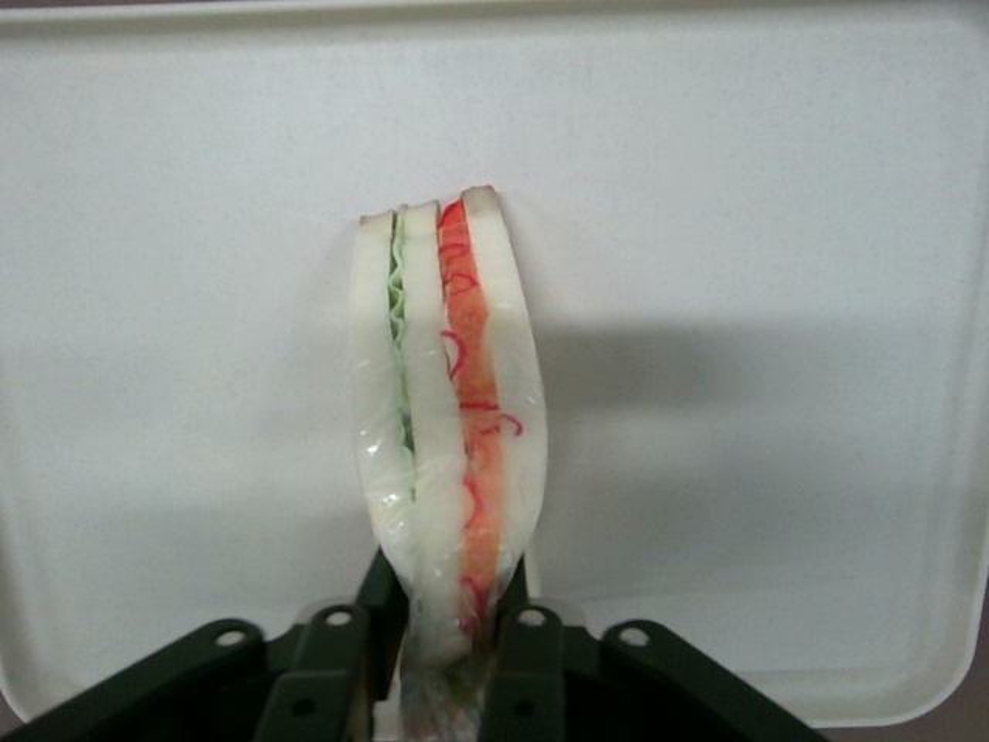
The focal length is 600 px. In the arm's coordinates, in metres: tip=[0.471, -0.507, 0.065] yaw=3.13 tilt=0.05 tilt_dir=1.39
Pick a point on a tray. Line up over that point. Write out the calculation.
Tray: at (742, 217)
Where the gripper would land: (454, 571)
Gap right in the picture ≈ 0.096 m
Gap up in the picture ≈ 0.095 m
Picture right, in the arm's axes = (cos(yaw), sin(yaw)) = (cos(3.13), sin(3.13)) = (-1.000, 0.012)
Picture up, in the arm's axes = (-sin(yaw), cos(yaw)) = (-0.012, -1.000)
Move = gap right × picture right + gap up × picture up = 0.096 × (-1.000, 0.012) + 0.095 × (-0.012, -1.000) = (-0.097, -0.094) m
New position = tip + move = (0.471, -0.507) + (-0.097, -0.094) = (0.374, -0.601) m
Distance to move = √((-0.097)² + (-0.094)²) = 0.135 m
Already lined up (within 0.02 m)? 0.135 ≥ 0.02, so no
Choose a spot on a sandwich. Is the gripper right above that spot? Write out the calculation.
Sandwich: at (450, 402)
Where the gripper would land: (454, 571)
Gap right in the picture ≈ 0.001 m
Gap up in the picture ≈ 0.050 m
Picture right, in the arm's axes = (cos(yaw), sin(yaw)) = (cos(3.13), sin(3.13)) = (-1.000, 0.012)
Picture up, in the arm's axes = (-sin(yaw), cos(yaw)) = (-0.012, -1.000)
Move = gap right × picture right + gap up × picture up = 0.001 × (-1.000, 0.012) + 0.050 × (-0.012, -1.000) = (-0.002, -0.050) m
New position = tip + move = (0.471, -0.507) + (-0.002, -0.050) = (0.469, -0.557) m
Distance to move = √((-0.002)² + (-0.050)²) = 0.050 m
Lined up (within 0.02 m)? 0.050 ≥ 0.02, so no
